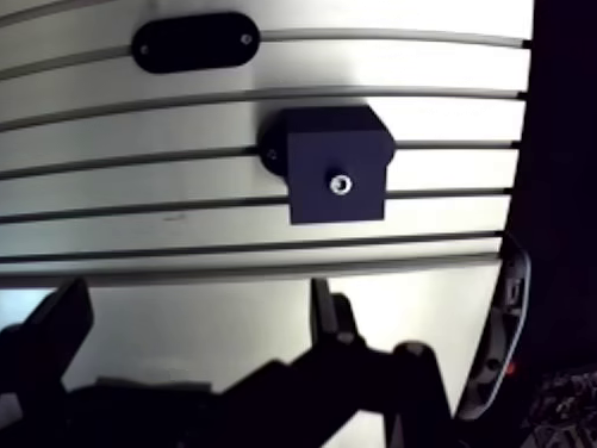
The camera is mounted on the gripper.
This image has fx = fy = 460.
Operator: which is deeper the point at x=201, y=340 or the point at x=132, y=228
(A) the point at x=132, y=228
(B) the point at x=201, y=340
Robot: B
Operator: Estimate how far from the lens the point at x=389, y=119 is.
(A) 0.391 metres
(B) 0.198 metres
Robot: A
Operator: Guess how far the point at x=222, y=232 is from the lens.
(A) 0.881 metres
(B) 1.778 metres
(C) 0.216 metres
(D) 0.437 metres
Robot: D
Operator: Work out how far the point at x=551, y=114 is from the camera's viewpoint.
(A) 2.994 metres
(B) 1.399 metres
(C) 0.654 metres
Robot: B
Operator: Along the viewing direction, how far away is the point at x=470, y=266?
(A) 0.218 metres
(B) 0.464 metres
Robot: B
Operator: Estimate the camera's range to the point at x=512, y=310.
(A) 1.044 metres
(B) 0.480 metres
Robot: B
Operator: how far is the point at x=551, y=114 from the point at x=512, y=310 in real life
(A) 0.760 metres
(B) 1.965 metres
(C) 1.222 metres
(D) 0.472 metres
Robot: C
